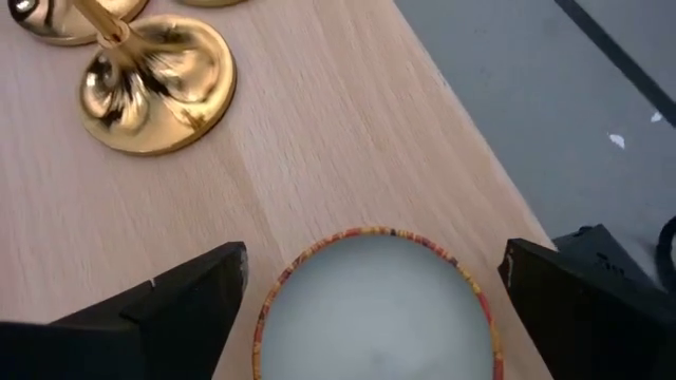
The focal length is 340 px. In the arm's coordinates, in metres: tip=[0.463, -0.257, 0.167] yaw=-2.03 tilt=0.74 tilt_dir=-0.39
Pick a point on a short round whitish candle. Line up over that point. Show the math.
Short round whitish candle: pixel (376, 306)
Going straight down, the gripper lands at: (373, 251)
Error right in the image ~ 0.000 m
Error up in the image ~ -0.018 m
Image right, in the arm's axes = (cos(yaw), sin(yaw)) = (cos(-2.03), sin(-2.03)) = (-0.443, -0.896)
Image up, in the arm's axes = (-sin(yaw), cos(yaw)) = (0.896, -0.443)
Move = error right * image right + error up * image up = 0.000 * (-0.443, -0.896) + (-0.018) * (0.896, -0.443) = (-0.016, 0.008) m
Goal = tip + move = (0.463, -0.257) + (-0.016, 0.008) = (0.447, -0.249) m
Length of the move = sqrt((-0.016)**2 + 0.008**2) = 0.018 m
Lined up already (within 0.02 m)? 0.018 < 0.02, so yes
